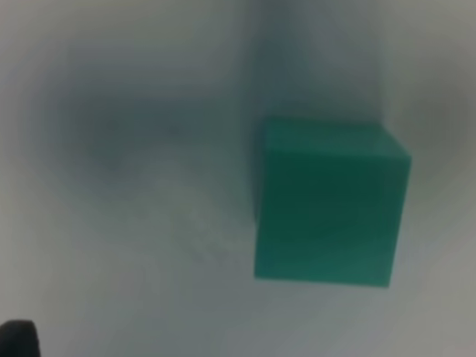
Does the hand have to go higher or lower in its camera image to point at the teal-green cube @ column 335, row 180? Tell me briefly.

In the picture, up.

